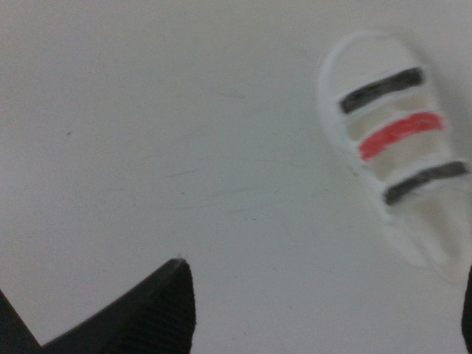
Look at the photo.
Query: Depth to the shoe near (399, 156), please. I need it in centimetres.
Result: 19.7
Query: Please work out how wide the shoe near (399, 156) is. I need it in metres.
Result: 0.045
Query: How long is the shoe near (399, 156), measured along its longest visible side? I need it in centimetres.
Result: 12.6
